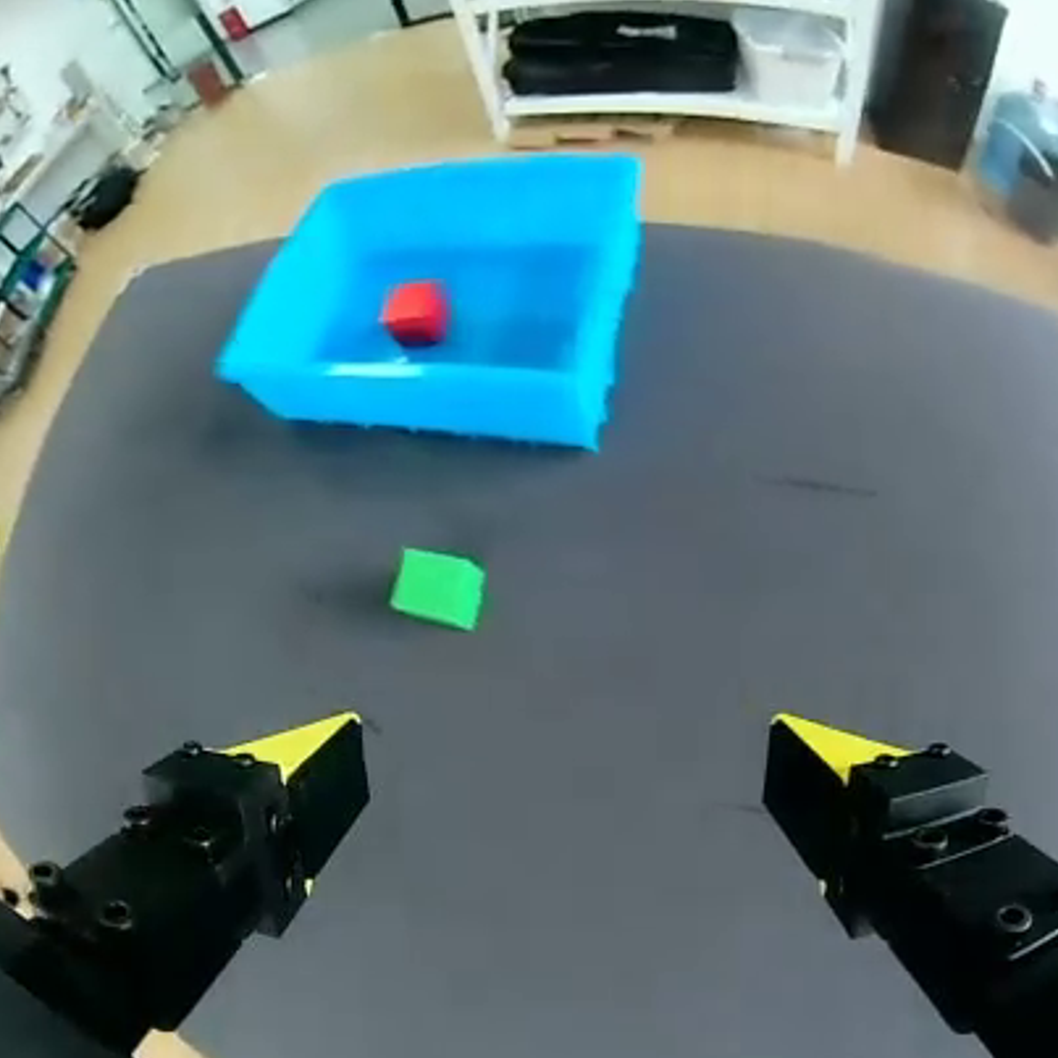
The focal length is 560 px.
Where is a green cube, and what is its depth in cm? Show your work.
Position in the image: (439, 586)
Edge pixels: (396, 577), (480, 598)
Size in the image = sqrt((480 - 396)**2 + (598 - 577)**2) = 87 px
Actual size ~ 4.1 cm
Distance from the camera = focal length * actual size / size in the image = 560 * 4.1 / 87 = 26.4 cm
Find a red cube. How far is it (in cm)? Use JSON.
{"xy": [413, 311], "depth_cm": 30.2}
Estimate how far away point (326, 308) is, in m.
0.338
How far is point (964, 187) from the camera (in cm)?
121.0
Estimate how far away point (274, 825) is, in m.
0.064
